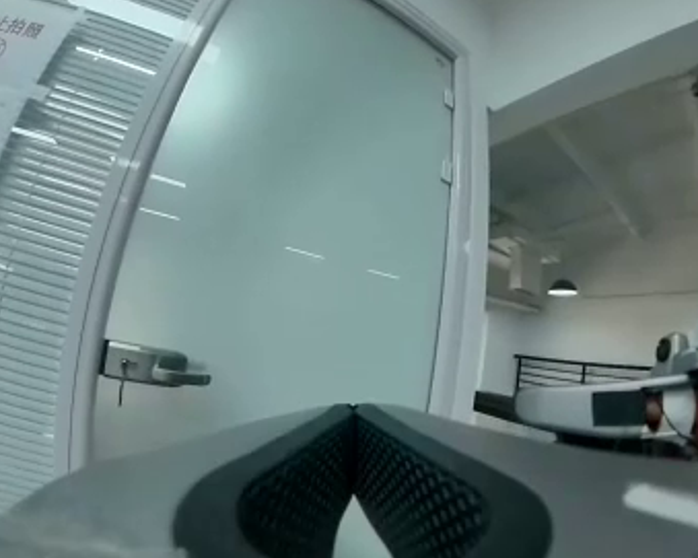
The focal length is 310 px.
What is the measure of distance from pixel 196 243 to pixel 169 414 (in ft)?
1.19

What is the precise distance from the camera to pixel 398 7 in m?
0.89

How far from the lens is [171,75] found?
1.728 ft

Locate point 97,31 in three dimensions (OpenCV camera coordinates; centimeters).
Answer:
(-55.2, -52.5, 43.4)

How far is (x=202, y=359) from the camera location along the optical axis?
2.014ft

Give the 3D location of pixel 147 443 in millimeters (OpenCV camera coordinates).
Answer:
(-409, 350, 543)

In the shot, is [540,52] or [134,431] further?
[540,52]

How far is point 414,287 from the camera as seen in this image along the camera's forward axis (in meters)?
0.92

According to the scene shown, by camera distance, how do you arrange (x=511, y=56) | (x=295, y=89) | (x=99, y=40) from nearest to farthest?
(x=99, y=40) < (x=295, y=89) < (x=511, y=56)

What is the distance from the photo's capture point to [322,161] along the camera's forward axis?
76.8cm

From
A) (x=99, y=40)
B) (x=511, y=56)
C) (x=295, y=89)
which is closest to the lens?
(x=99, y=40)

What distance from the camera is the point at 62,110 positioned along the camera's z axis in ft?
1.38

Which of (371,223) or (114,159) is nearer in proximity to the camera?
(114,159)

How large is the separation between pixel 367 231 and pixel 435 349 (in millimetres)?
430

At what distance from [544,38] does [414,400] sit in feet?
4.67

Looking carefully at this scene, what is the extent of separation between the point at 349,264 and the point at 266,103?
46.5 centimetres

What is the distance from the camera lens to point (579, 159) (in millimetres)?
2660

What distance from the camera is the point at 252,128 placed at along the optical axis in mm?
669

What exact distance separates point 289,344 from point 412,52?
1.09 metres

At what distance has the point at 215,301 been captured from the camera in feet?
2.07

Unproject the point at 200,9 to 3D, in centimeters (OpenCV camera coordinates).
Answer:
(-36.1, -64.7, 54.3)

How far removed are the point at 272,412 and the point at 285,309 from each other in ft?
0.79

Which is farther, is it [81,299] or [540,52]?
[540,52]
